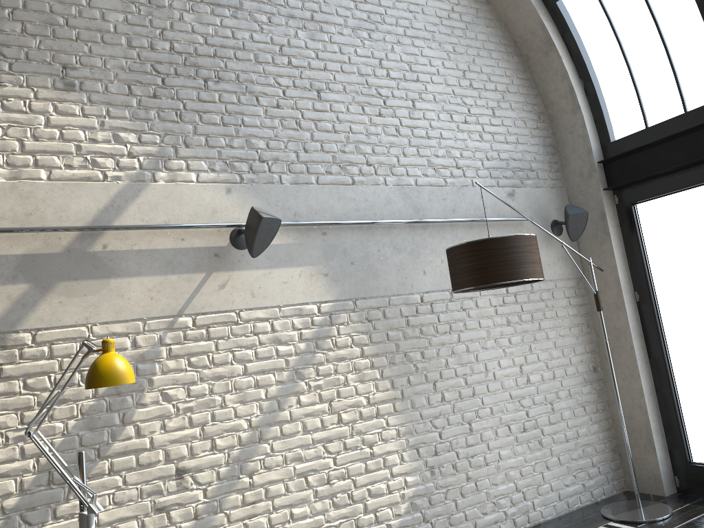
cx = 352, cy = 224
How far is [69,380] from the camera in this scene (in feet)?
8.73

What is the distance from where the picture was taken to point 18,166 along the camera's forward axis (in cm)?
323

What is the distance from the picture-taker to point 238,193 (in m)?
3.80

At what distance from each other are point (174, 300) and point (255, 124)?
125 centimetres

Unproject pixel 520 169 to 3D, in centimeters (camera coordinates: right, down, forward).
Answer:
(141, -46, 510)

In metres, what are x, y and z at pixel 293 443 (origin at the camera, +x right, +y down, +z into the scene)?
(-0.35, 1.30, 3.62)

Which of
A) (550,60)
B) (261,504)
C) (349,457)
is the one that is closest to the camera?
(261,504)

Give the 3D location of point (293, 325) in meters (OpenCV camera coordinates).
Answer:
(-0.36, 0.63, 3.79)

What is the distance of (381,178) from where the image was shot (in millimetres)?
4373

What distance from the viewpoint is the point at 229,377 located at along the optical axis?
3.53 metres

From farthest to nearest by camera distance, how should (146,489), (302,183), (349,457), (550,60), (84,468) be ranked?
(550,60), (302,183), (349,457), (146,489), (84,468)

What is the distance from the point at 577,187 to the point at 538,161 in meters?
0.40

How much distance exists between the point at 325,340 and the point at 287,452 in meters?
0.70

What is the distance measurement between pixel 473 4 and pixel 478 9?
0.21 ft

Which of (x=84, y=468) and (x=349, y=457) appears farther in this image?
(x=349, y=457)

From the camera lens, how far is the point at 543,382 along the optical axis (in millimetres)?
4690

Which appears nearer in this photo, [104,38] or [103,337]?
[103,337]

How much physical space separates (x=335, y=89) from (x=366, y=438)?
93.9 inches

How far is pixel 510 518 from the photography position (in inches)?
168

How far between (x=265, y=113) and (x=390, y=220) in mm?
1126

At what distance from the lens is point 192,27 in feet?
12.8

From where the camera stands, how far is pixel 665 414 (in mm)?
4711
